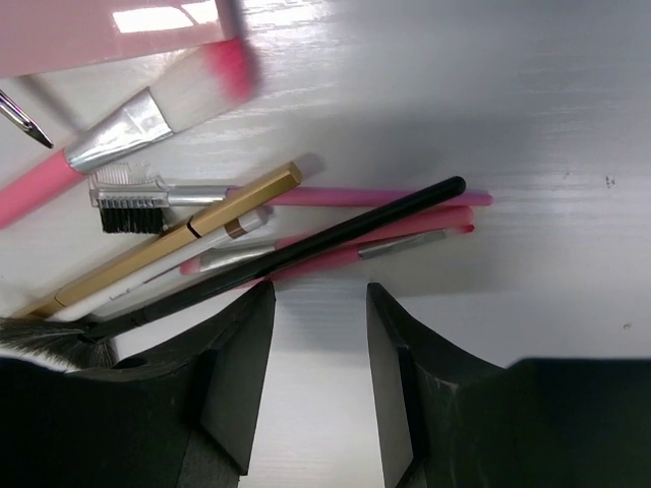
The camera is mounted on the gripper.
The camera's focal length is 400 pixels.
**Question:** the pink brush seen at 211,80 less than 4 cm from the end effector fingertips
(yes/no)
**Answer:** No

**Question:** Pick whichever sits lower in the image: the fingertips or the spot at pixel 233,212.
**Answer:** The fingertips

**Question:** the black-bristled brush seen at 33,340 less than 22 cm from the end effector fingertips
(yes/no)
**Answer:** Yes

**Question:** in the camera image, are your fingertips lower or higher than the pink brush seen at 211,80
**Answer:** Lower

